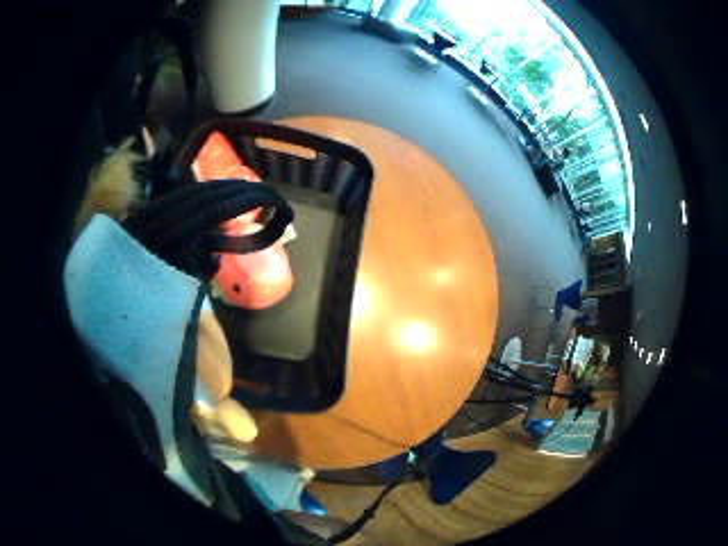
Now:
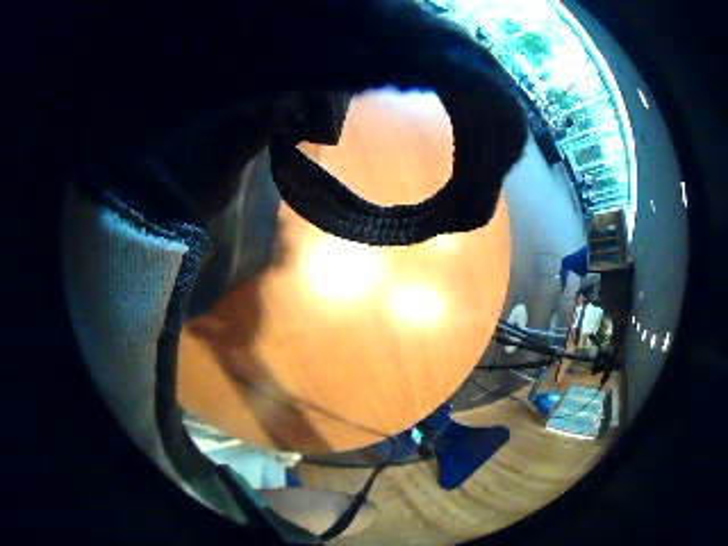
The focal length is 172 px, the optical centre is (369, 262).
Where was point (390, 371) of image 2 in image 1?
[397, 415]
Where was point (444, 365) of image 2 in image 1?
[435, 409]
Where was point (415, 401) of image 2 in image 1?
[413, 433]
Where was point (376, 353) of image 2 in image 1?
[389, 405]
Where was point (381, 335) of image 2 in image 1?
[393, 393]
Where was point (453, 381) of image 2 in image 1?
[442, 419]
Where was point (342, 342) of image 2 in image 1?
[367, 399]
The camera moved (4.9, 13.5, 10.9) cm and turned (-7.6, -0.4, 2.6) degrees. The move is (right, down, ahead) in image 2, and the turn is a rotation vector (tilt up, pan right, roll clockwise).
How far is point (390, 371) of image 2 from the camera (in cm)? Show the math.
In image 1: (397, 415)
Lens distortion: too large to triangulate
Depth by eye ~ 24.9 cm
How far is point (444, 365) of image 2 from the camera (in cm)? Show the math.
In image 1: (435, 409)
Lens distortion: too large to triangulate
Depth by eye ~ 28.3 cm
